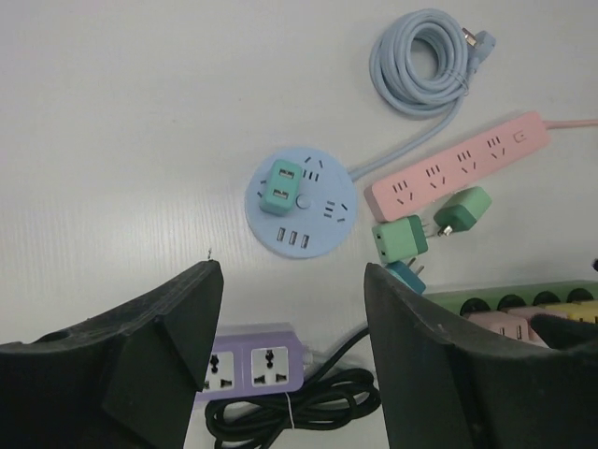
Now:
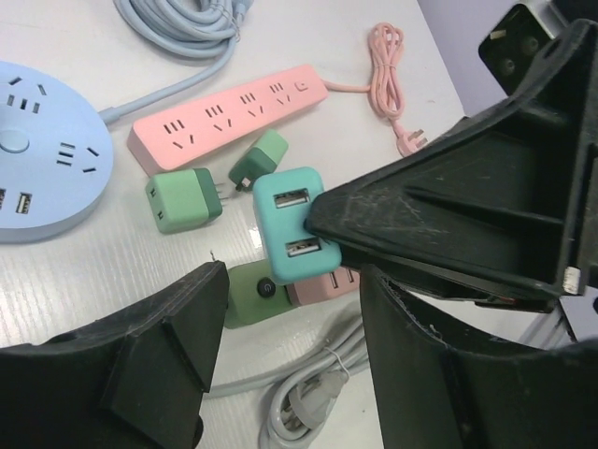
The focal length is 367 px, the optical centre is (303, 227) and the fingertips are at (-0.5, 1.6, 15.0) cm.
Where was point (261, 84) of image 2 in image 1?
[478, 140]
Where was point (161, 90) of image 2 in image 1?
[394, 152]
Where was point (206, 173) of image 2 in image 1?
[417, 219]
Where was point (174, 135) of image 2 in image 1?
[399, 193]
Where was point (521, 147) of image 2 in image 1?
out of view
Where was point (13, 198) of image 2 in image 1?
[300, 238]
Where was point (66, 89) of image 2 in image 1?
[334, 162]
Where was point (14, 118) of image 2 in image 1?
[305, 185]
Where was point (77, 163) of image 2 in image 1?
[334, 215]
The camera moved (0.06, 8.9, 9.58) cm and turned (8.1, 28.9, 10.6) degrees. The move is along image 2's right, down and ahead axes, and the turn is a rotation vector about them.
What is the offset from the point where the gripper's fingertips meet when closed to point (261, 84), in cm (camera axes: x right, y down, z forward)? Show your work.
Match in image 1: (478, 140)
Lens distortion: small
Corrected for the turn = (478, 140) rotated by (-8.1, -28.9, -10.6) degrees = (268, 188)
Parallax in y = 188 - 84 = 104 px
Pixels from centre = 188 - 227 = -39 px
Depth = (focal length * move down - pixels from centre * move ahead) / parallax = (367 * 8.9 - (-39) * 9.58) / 104 = (3266.3 - (-373.62)) / 104 = 3639.92 / 104 = 35.0 cm
Right of the camera = (x - centre x) * depth / focal length = (261 - 303) * 35.0 / 367 = -4.0 cm
Down from the camera = (y - centre y) * depth / focal length = (84 - 227) * 35.0 / 367 = -13.6 cm
From the fingertips = (right, down, depth) - fingertips = (-4.0, -13.6, 35.0) - (-0.5, 1.6, 15.0) = (-3.5, -15.2, 20.0) cm
Would closing now pinch that exact spot? no
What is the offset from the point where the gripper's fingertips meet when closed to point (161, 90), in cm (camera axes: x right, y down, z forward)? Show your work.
Match in image 1: (394, 152)
Lens distortion: small
Corrected for the turn = (394, 152) rotated by (-8.1, -28.9, -10.6) degrees = (195, 207)
Parallax in y = 207 - 90 = 117 px
Pixels from centre = 207 - 227 = -20 px
Depth = (focal length * move down - pixels from centre * move ahead) / parallax = (367 * 8.9 - (-20) * 9.58) / 117 = (3266.3 - (-191.6)) / 117 = 3457.9 / 117 = 29.6 cm
Right of the camera: about -11.6 cm
Down from the camera: about -11.2 cm
From the fingertips = (right, down, depth) - fingertips = (-11.6, -11.2, 29.6) - (-0.5, 1.6, 15.0) = (-11.1, -12.8, 14.6) cm
Would closing now pinch that exact spot? no
